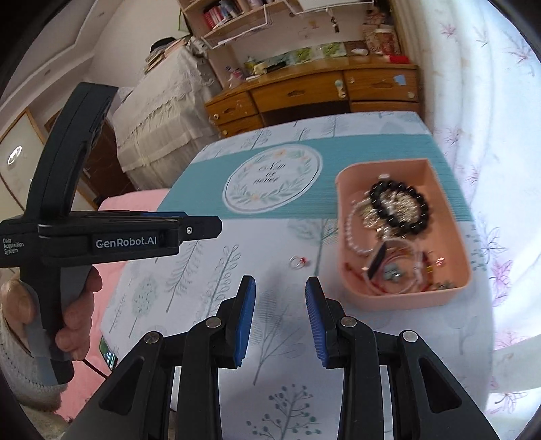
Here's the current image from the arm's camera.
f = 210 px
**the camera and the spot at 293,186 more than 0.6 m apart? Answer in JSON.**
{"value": false}

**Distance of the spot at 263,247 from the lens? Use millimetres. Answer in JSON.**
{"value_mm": 290}

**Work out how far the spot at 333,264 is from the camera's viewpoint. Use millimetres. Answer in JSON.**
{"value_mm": 237}

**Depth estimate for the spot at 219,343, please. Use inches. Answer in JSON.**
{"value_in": 2.8}

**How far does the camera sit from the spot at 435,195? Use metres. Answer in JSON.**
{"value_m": 0.207}

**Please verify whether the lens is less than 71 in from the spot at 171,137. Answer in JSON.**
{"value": true}

